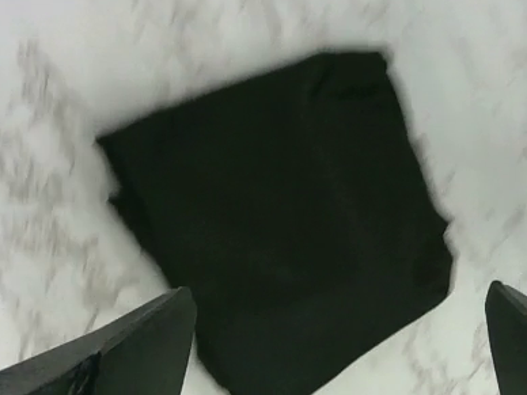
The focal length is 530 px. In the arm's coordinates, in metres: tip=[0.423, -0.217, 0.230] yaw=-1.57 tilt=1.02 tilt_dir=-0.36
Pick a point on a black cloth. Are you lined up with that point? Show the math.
Black cloth: at (273, 192)
Spot straight below the gripper: (177, 278)
Error right in the picture ≈ 0.057 m
Error up in the picture ≈ 0.054 m
Picture right, in the arm's axes = (cos(yaw), sin(yaw)) = (cos(-1.57), sin(-1.57)) = (0.001, -1.000)
Picture up, in the arm's axes = (-sin(yaw), cos(yaw)) = (1.000, 0.001)
Move = error right × picture right + error up × picture up = 0.057 × (0.001, -1.000) + 0.054 × (1.000, 0.001) = (0.054, -0.057) m
Goal = tip + move = (0.423, -0.217) + (0.054, -0.057) = (0.477, -0.274) m
Length of the move = √(0.054² + (-0.057)²) = 0.079 m
Lined up (within 0.02 m)? 0.079 ≥ 0.02, so no
